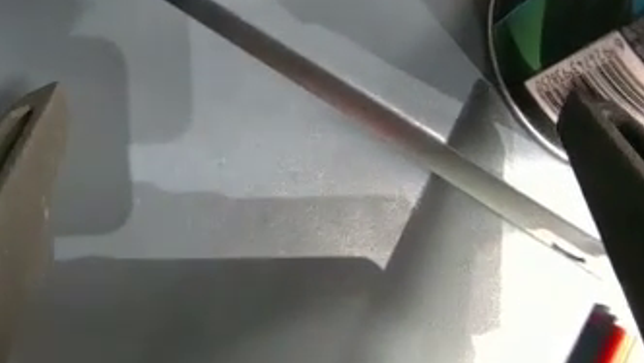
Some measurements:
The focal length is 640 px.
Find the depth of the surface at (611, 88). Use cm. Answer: 12.3 cm
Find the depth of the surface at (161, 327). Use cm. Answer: 13.8 cm
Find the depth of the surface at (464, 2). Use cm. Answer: 15.8 cm
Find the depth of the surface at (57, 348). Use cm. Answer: 13.3 cm
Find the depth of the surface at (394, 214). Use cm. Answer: 15.0 cm
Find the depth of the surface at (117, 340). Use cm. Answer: 13.6 cm
